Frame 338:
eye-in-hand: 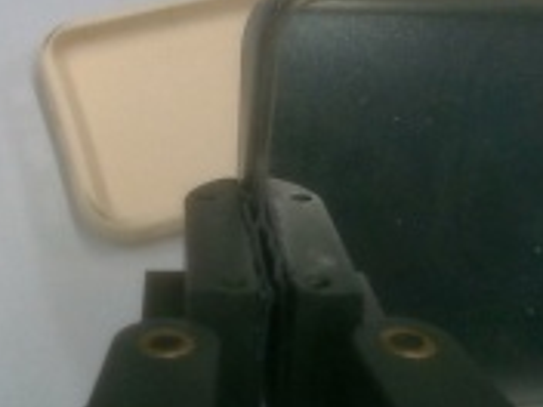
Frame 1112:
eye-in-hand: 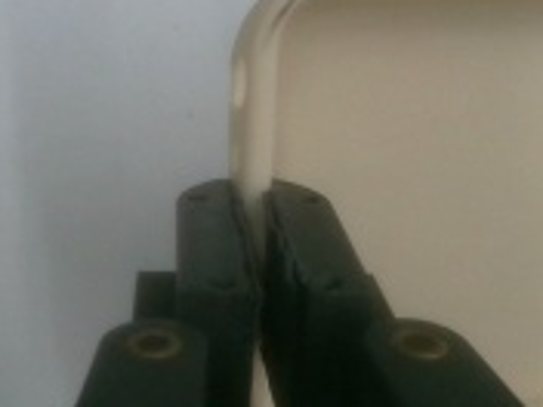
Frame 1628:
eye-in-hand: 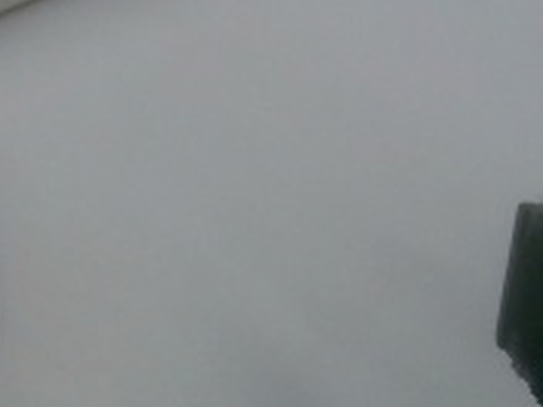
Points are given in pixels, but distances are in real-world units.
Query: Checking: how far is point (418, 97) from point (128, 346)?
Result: 6.6 in
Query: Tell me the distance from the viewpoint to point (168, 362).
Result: 8.5 in
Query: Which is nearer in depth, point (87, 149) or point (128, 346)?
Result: Point (128, 346)
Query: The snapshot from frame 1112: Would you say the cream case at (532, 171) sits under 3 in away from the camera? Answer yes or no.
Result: No
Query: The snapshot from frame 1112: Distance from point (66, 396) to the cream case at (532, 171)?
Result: 4.7 in
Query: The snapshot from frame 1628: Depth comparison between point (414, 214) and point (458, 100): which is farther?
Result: Point (458, 100)
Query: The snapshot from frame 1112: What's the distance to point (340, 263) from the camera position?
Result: 3.4 in
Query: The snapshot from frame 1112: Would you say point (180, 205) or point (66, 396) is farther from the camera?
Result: Point (66, 396)
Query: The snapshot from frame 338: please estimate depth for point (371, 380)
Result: 2.7 in
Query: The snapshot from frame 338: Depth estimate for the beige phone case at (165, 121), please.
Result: 8.5 in
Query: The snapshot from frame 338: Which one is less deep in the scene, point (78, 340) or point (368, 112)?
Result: Point (368, 112)
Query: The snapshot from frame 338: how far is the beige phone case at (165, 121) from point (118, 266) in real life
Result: 2.0 in
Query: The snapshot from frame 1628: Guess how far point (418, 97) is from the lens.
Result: 11.9 in
